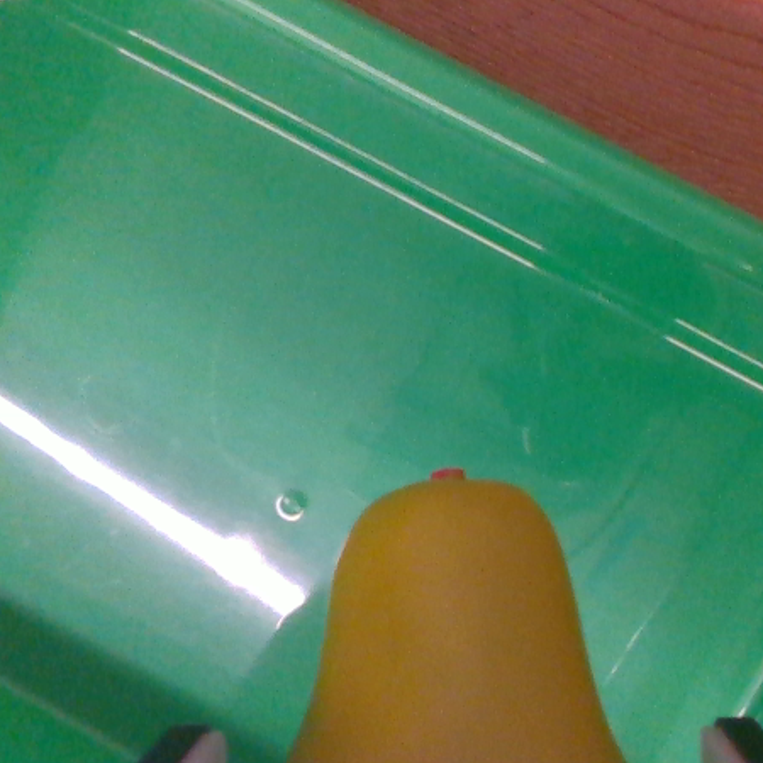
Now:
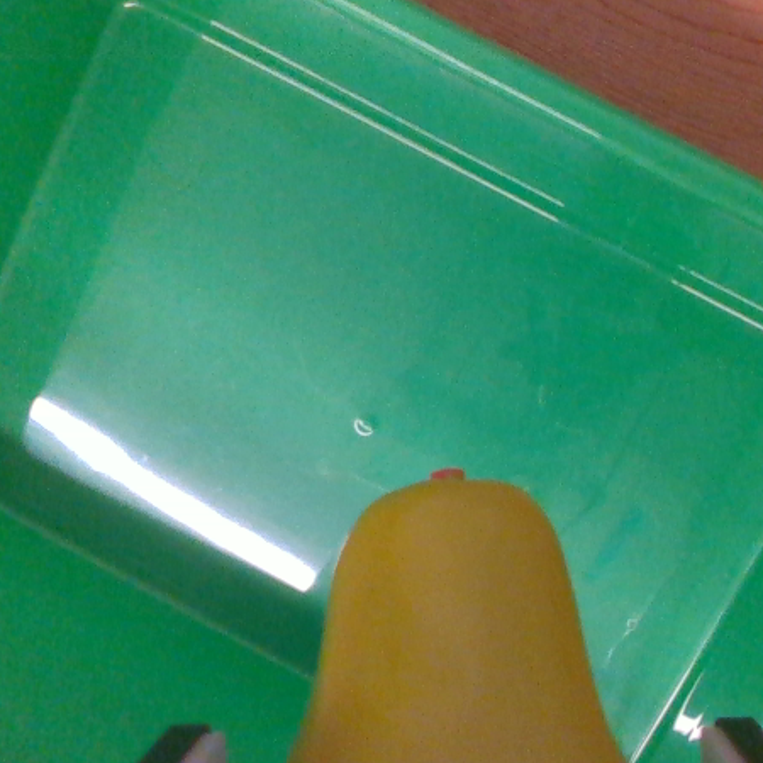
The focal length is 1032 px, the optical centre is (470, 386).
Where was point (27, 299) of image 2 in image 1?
out of view
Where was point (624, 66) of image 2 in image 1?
[605, 73]
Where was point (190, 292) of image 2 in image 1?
[81, 343]
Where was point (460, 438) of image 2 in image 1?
hidden
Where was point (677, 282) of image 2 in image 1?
[670, 336]
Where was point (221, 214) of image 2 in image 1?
[117, 249]
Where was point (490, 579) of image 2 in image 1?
moved
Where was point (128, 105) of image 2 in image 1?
[3, 118]
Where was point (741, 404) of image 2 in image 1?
[748, 485]
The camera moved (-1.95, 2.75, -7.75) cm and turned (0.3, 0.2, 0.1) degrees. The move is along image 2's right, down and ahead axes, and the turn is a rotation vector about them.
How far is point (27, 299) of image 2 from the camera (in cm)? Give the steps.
In image 1: out of view, so can't triangulate
Depth by eye ≈ 45.9 cm
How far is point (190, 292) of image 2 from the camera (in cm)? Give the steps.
In image 1: (81, 343)
Lens distortion: small
Without the rotation = (81, 343) rotated by (-0.3, -0.2, -0.1) degrees = (77, 349)
Disparity in x = 77 − 190 = -113 px
Pixels from centre = 77 − 470 = -393 px
Depth = (focal length × move right − pixels from centre × move ahead) / disparity = (1032 × (-1.95) − (-393) × (-7.75)) / (-113) = (-2012.4 − 3045.75) / (-113) = -5058.15 / (-113) = 44.8 cm
